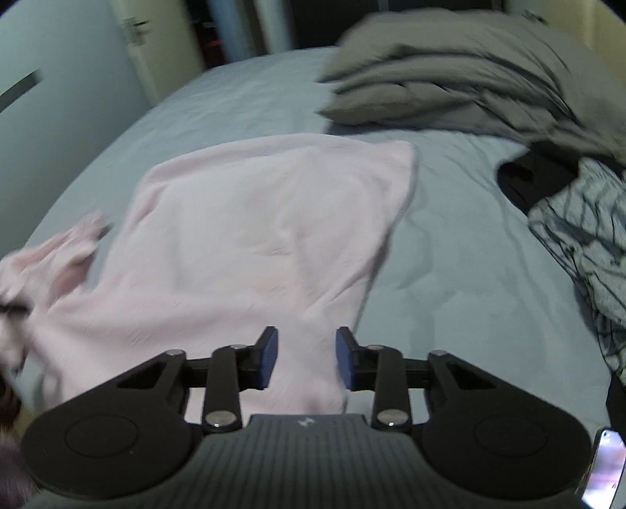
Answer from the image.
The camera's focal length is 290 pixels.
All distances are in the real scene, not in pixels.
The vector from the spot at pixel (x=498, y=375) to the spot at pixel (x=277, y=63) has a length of 1.34 meters.
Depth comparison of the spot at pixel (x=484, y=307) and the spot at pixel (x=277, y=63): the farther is the spot at pixel (x=277, y=63).
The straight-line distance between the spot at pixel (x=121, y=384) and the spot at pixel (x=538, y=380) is 0.33 meters.
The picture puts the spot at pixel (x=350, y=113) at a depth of 0.52 meters.
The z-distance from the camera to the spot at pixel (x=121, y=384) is 0.07 meters.
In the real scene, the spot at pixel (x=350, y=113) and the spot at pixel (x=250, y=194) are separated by 0.27 meters, point to point.
